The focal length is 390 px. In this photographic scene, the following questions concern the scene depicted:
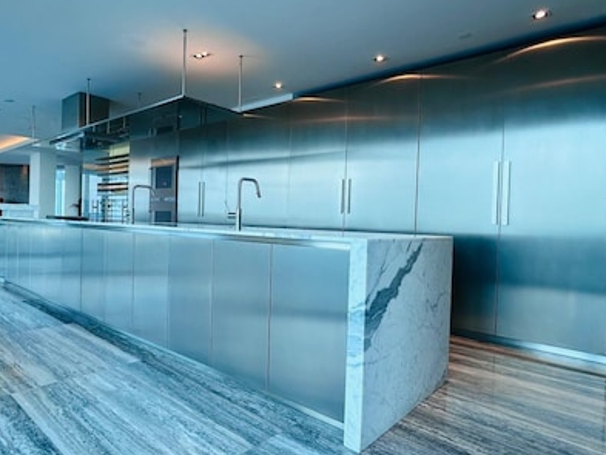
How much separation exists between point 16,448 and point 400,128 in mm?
4067

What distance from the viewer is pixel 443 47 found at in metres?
3.81

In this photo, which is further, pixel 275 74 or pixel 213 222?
pixel 213 222

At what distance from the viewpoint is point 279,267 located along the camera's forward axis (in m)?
2.07

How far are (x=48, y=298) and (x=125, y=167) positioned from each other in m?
2.71

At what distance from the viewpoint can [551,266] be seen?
3477 millimetres

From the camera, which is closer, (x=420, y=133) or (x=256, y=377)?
(x=256, y=377)

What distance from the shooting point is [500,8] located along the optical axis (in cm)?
314

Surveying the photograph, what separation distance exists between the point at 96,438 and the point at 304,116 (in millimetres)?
4248

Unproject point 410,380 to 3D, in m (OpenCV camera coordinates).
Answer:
(0.57, 0.84, 2.21)

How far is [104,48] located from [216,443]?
371 cm

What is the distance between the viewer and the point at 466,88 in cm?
390

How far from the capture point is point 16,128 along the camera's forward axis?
7.41m

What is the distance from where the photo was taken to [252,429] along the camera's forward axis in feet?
6.12

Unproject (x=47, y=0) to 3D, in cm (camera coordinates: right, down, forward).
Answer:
(-199, -175, 275)

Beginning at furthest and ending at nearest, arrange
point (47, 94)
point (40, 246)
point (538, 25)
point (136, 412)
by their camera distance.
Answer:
1. point (47, 94)
2. point (40, 246)
3. point (538, 25)
4. point (136, 412)

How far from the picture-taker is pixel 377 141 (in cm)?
443

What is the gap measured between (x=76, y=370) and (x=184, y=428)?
1.06 meters

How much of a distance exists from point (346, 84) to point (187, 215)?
311 cm

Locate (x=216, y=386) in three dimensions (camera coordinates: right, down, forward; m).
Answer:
(-0.55, 0.97, 2.31)

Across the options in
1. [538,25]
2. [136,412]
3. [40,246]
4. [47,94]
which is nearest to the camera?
[136,412]

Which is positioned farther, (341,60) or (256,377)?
(341,60)

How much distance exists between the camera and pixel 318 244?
6.32 feet
